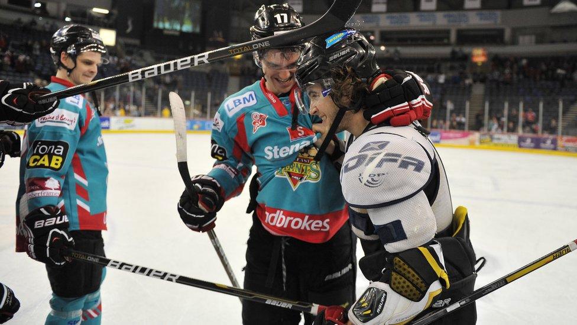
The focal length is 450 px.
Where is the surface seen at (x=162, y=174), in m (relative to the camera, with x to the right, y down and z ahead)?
(-1.74, 0.17, 6.24)

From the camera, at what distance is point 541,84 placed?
57.9ft

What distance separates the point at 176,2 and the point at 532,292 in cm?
2031

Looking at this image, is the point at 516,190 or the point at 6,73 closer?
the point at 516,190

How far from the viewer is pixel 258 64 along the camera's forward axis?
171 cm

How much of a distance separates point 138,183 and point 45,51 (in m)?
12.6

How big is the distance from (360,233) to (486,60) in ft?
71.4

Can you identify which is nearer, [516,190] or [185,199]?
[185,199]

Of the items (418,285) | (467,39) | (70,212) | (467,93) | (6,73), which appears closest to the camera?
(418,285)

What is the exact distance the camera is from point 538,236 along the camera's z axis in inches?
155

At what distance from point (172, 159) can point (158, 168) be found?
107cm

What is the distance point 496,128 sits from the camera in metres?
13.6

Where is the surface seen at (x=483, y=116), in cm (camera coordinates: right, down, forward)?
(623, -148, 1445)

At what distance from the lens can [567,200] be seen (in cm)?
548

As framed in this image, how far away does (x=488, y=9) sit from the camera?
68.6 ft

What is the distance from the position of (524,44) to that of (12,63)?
2007cm

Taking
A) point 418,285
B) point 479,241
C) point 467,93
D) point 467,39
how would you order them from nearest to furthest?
point 418,285
point 479,241
point 467,93
point 467,39

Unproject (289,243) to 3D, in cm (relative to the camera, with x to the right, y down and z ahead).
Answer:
(0, 29, 165)

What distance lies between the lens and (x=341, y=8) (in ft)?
3.95

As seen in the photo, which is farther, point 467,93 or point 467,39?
point 467,39

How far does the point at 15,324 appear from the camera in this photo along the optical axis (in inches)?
84.7

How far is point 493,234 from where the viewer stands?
394 centimetres

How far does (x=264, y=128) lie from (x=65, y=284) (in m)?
0.95
